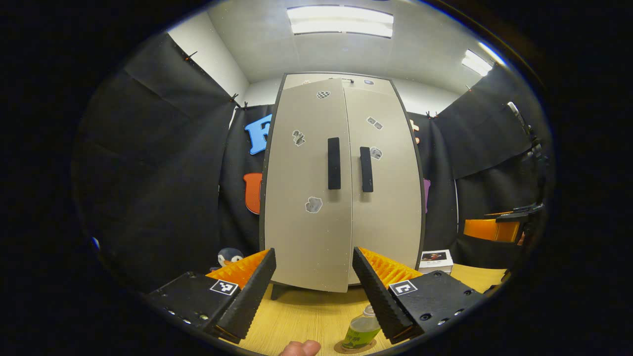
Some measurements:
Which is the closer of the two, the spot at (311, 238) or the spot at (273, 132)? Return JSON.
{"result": "spot at (311, 238)"}
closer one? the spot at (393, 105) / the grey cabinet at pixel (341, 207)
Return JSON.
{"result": "grey cabinet at pixel (341, 207)"}
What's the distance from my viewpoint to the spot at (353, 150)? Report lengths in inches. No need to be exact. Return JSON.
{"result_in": 19}
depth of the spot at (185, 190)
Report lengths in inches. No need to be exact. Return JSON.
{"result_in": 26}
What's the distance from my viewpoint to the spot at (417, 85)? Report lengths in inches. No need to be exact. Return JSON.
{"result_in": 71}
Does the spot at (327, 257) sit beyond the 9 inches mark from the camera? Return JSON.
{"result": true}
